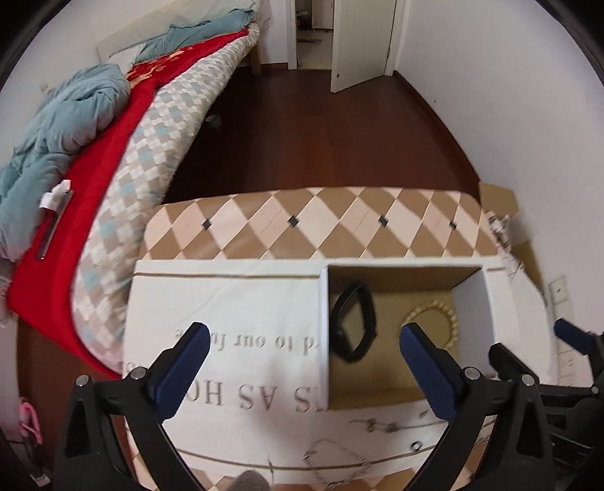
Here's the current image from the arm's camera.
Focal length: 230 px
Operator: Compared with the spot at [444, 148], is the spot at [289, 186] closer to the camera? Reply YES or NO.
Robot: YES
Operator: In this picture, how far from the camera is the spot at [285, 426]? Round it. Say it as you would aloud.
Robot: twenty centimetres
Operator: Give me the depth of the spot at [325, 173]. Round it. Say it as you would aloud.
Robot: ninety-five centimetres
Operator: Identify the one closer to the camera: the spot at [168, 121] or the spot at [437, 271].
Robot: the spot at [437, 271]
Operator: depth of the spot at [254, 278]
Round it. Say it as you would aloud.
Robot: twenty-seven centimetres
